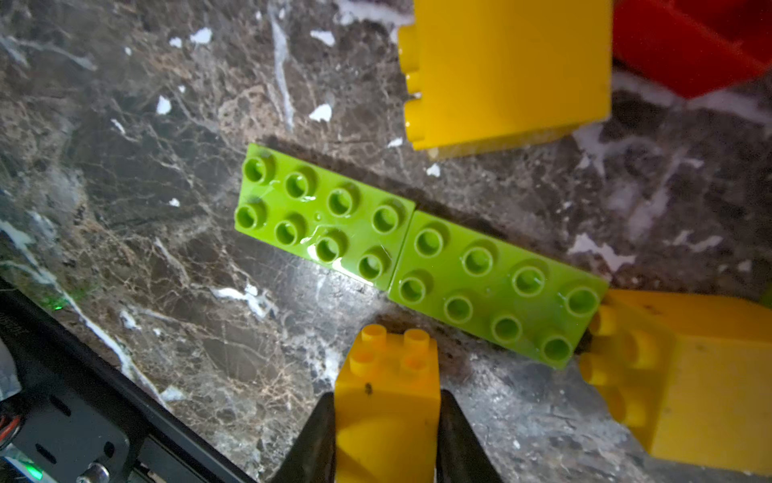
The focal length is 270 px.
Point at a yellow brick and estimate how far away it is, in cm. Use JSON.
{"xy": [387, 384], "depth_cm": 8.0}
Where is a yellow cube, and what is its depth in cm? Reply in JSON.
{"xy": [505, 64], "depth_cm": 5.9}
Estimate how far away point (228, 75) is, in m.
0.103
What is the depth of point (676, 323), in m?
0.068
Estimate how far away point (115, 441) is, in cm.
14.2
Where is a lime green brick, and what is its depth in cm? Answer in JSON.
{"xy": [518, 299], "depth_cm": 8.7}
